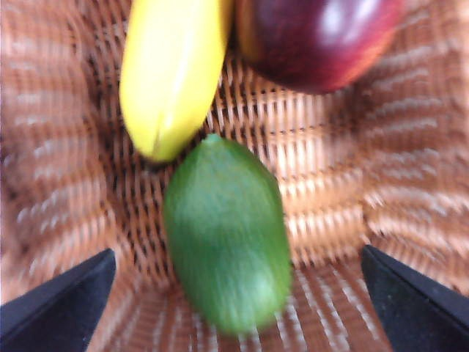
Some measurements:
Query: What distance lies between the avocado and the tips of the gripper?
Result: about 1.8 cm
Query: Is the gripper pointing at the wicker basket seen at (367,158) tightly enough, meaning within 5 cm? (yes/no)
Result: no
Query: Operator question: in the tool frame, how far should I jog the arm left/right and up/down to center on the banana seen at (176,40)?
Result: left: 2.6 cm, up: 7.5 cm
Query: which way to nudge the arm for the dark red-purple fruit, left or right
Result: right
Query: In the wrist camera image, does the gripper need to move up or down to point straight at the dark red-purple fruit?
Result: up
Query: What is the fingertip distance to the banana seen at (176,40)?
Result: about 8.8 cm
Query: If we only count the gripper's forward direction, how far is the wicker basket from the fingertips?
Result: about 5.9 cm
